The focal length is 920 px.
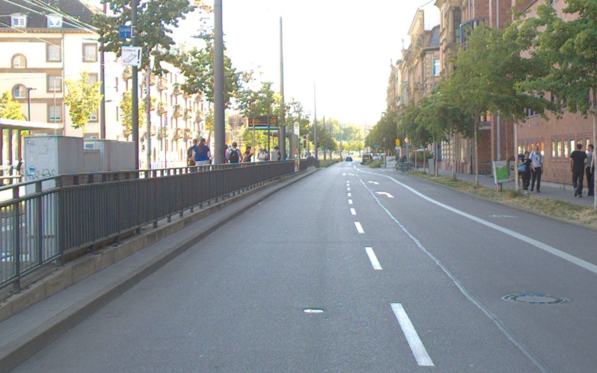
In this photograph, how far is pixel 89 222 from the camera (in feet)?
37.5

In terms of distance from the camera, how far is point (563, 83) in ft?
75.0

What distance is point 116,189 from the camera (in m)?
12.9

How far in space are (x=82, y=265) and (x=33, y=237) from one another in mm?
1352

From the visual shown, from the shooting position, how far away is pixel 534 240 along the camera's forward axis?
17130mm

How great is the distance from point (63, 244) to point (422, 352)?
4.63 meters

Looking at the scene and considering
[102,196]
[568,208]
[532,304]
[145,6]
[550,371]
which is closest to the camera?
[550,371]

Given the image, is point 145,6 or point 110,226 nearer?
point 110,226

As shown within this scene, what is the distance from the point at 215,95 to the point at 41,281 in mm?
21873

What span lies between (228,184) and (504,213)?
310 inches

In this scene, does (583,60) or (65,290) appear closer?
(65,290)

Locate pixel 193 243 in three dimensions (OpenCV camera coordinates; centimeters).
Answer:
(-177, 91, 1572)

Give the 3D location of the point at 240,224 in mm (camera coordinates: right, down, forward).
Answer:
(-1305, 820, 20927)

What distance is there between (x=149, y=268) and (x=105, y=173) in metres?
1.43

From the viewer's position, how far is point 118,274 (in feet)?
37.0

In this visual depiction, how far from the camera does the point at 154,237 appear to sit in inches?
587

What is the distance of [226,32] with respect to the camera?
31.5m

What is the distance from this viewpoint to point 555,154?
129ft

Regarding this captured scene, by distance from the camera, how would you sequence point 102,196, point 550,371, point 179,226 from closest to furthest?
point 550,371
point 102,196
point 179,226

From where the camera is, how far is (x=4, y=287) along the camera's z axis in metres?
8.46

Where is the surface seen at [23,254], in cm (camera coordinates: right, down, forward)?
(-261, 61, 898)

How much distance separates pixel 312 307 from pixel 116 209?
427 cm

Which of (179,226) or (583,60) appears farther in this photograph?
(583,60)
